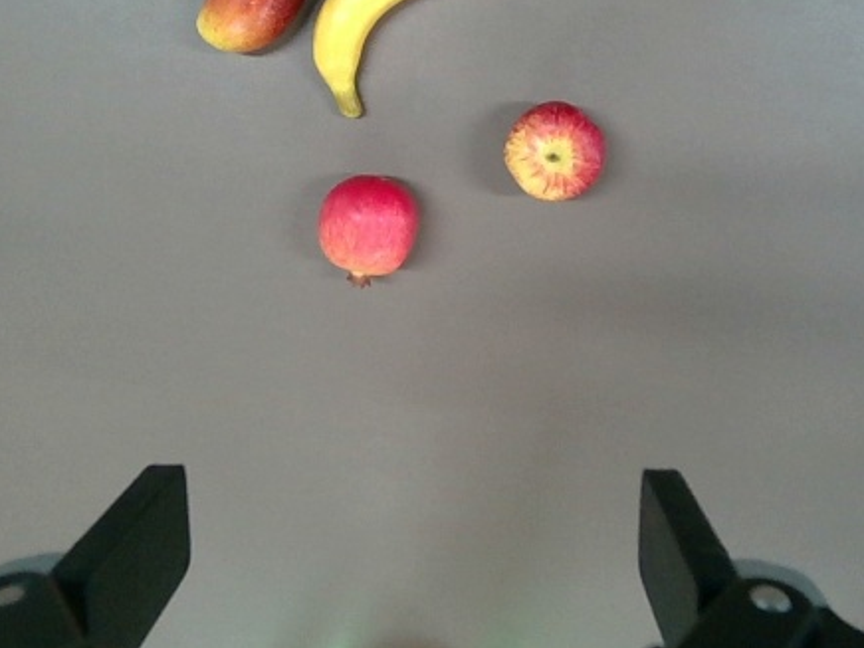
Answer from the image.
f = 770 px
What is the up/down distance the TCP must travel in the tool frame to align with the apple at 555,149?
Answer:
Up by 7.7cm
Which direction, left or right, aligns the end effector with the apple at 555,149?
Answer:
Right
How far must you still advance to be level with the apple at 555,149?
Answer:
40.4cm
